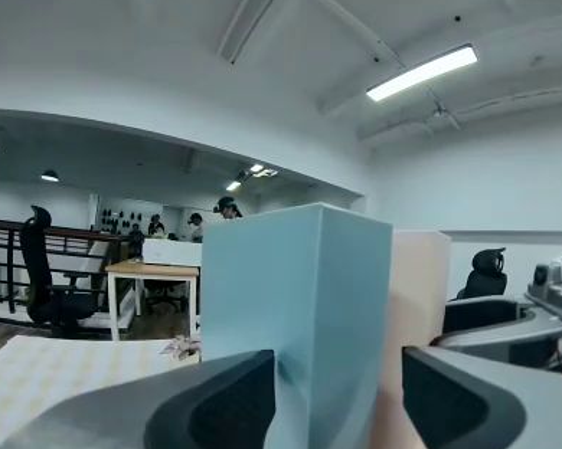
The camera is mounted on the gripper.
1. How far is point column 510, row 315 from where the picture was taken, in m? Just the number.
0.114
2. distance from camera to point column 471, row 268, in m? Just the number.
2.035
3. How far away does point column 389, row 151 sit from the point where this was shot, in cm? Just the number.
336.1
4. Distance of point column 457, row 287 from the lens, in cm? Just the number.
215.5
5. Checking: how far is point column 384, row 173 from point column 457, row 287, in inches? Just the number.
86.8
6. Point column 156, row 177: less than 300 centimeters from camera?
no
